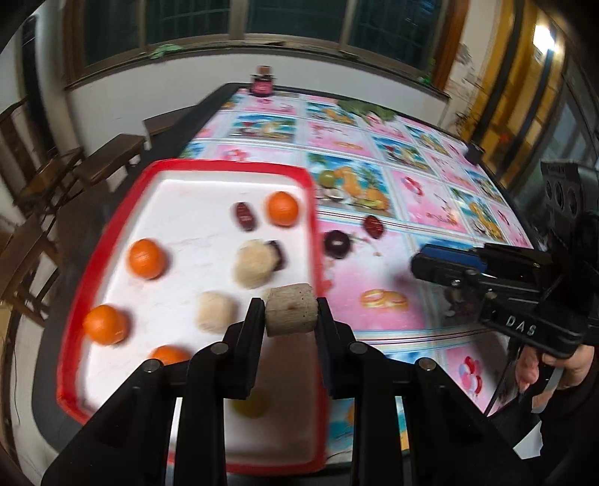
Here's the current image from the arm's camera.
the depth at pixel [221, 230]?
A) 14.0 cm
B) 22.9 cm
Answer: B
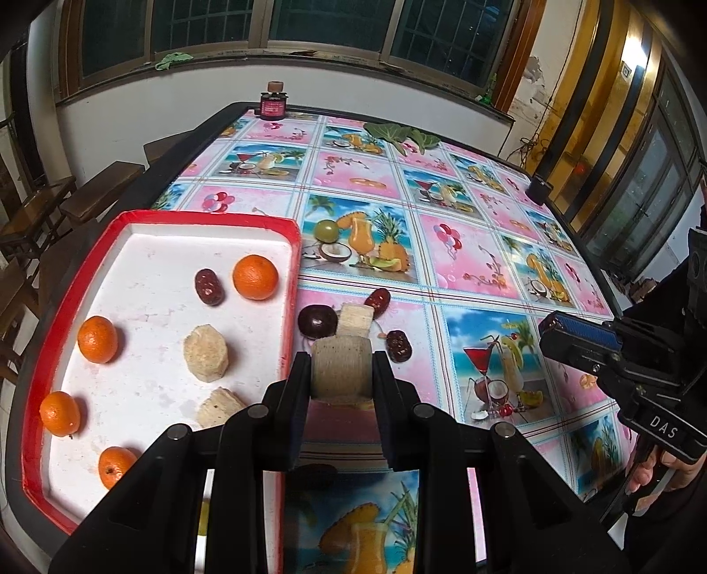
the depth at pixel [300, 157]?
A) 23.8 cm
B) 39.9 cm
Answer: B
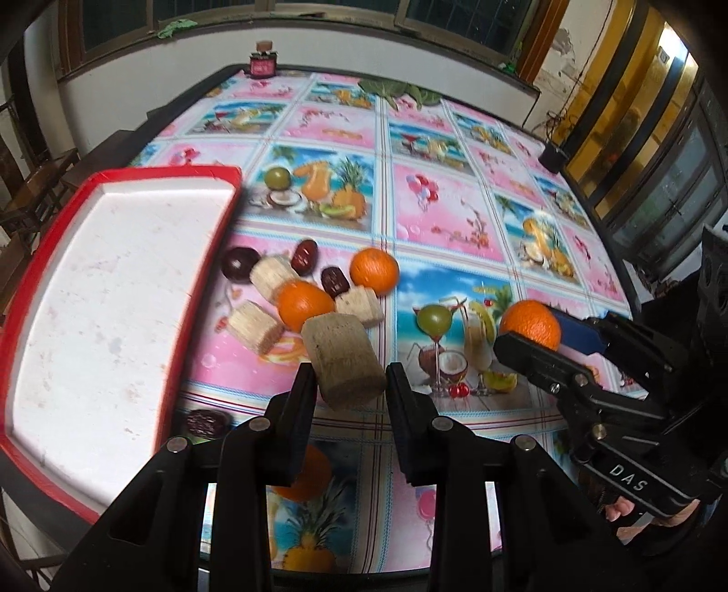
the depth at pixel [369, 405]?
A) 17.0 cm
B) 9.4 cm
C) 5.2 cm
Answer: A
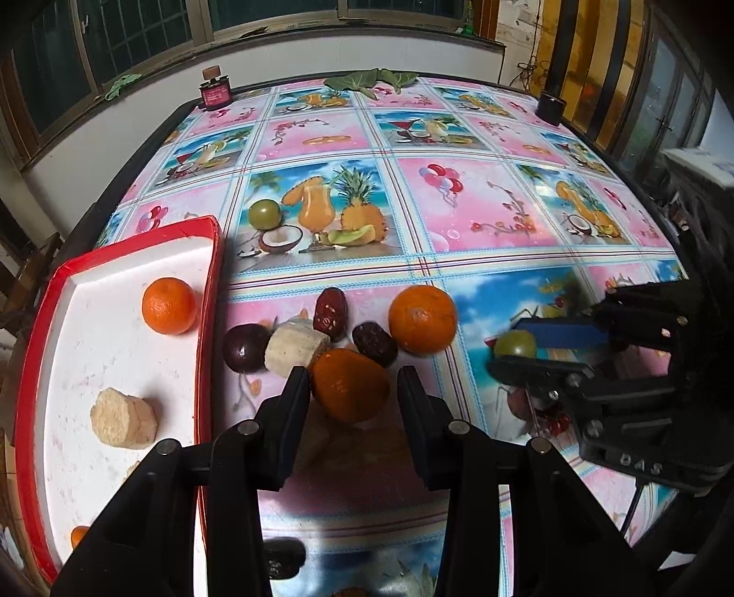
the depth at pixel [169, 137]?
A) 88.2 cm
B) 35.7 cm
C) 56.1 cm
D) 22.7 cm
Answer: B
